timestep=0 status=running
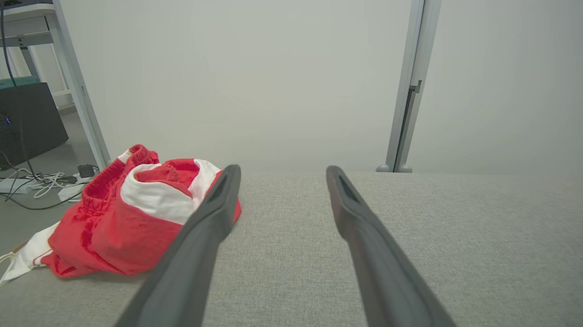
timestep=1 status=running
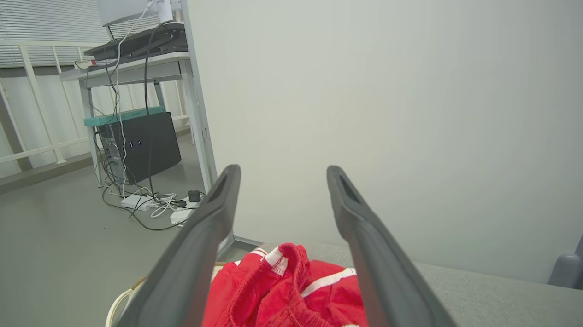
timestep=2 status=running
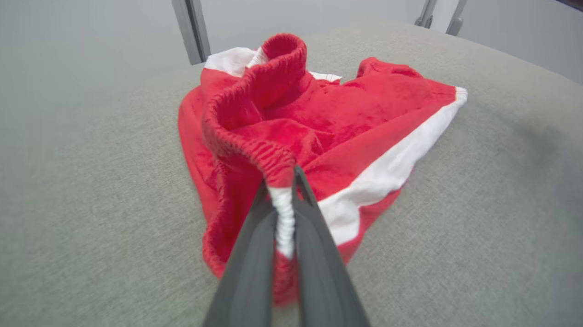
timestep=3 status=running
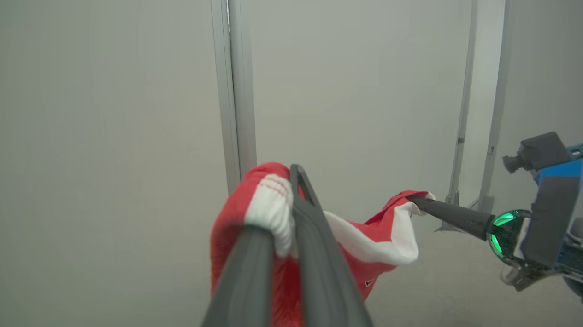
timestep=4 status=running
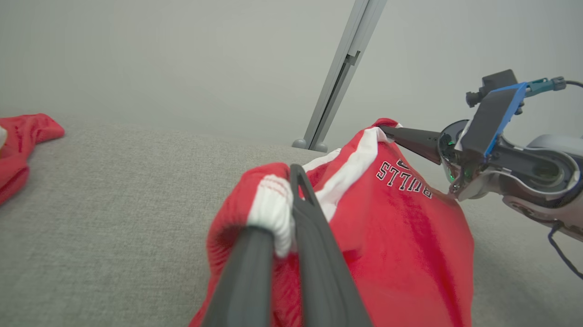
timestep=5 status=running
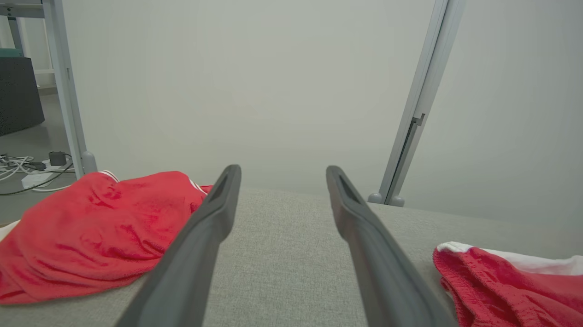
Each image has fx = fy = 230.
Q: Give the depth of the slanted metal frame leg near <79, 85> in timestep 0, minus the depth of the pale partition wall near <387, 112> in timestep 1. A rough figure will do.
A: 172 millimeters
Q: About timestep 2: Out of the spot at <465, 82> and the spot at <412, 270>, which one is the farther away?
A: the spot at <465, 82>
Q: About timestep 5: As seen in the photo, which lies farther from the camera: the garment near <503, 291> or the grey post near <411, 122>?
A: the grey post
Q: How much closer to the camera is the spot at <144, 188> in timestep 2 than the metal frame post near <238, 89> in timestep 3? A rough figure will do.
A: 236 millimeters
